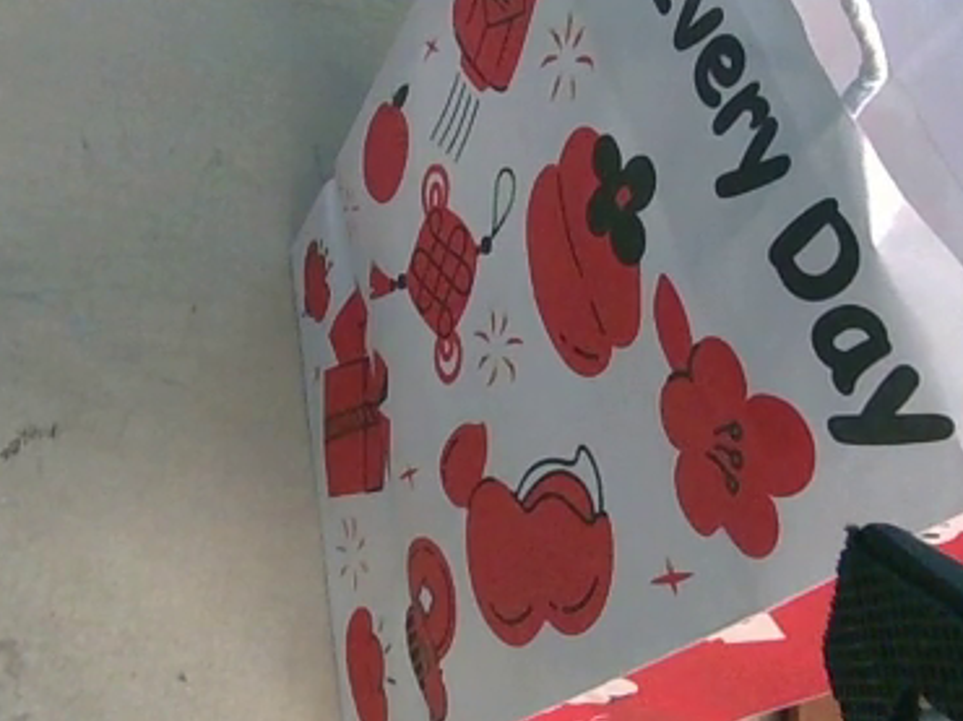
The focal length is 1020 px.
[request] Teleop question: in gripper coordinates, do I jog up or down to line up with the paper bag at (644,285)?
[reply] down
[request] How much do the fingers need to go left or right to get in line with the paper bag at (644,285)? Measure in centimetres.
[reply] right: 5.8 centimetres
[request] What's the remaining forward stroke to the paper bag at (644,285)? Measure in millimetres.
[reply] 115 millimetres
